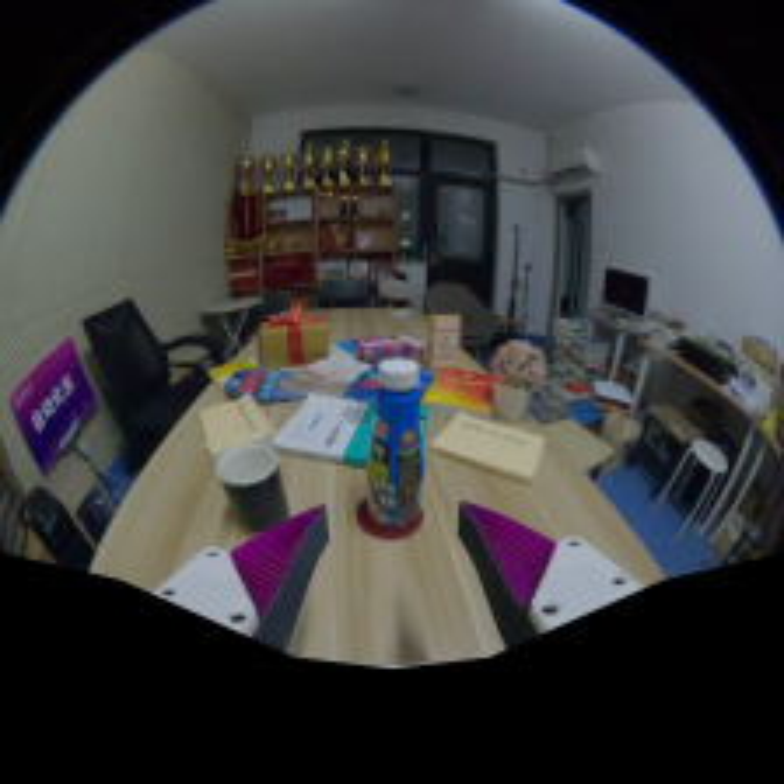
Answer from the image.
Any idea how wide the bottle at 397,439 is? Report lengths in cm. 5.1 cm
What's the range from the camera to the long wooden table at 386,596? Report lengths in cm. 28.0 cm
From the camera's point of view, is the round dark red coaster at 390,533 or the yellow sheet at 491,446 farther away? The yellow sheet
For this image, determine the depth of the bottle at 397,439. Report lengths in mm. 306 mm
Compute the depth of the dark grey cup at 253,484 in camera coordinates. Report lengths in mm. 313 mm
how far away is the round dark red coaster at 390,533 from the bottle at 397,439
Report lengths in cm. 14.2 cm
